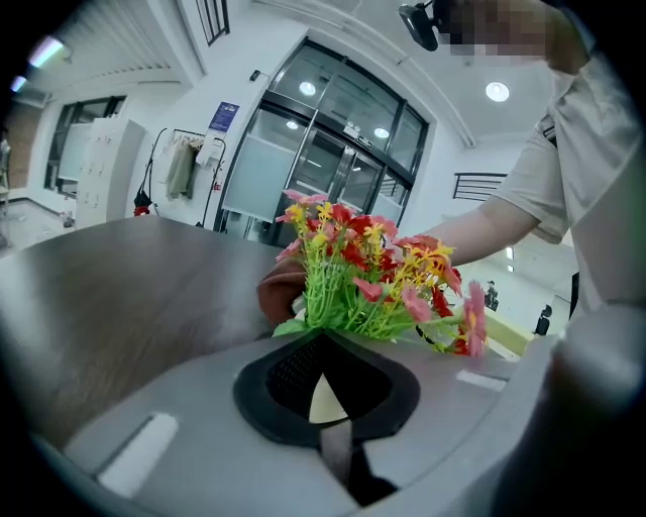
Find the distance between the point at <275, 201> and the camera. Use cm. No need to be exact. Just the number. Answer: 240
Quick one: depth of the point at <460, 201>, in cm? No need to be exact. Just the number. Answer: 301
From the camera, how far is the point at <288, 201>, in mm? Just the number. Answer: 2450
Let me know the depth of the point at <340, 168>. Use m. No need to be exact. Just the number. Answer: 2.56
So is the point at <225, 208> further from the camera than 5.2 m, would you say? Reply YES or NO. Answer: NO
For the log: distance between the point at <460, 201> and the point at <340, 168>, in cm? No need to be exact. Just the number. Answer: 326
